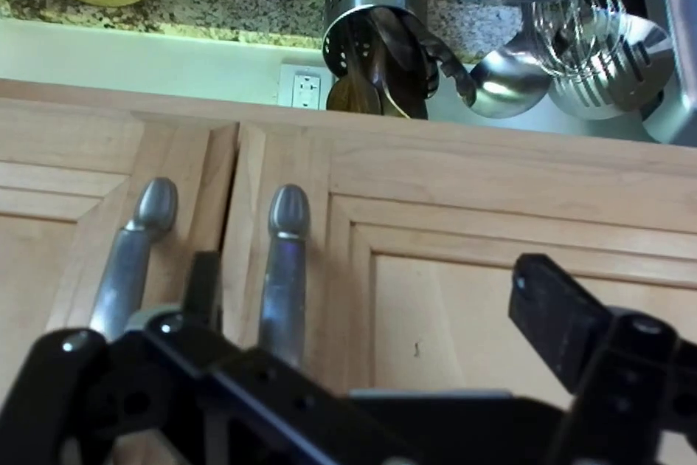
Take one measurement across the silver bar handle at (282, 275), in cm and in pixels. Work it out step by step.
Actual size ≈ 1.3 cm
Opposite edges: (264, 274), (305, 277)
Apparent size = √((305 - 264)² + (277 - 274)²) = 41 px
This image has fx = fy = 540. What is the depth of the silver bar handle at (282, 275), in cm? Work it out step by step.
Depth = focal length · actual size / apparent size = 540 · 1.3 / 41 = 17.1 cm
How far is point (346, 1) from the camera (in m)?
0.593
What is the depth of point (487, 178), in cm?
22.1
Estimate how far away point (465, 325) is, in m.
0.202
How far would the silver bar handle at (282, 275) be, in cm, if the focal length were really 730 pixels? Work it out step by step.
Depth = focal length · actual size / apparent size = 730 · 1.3 / 41 = 23.1 cm
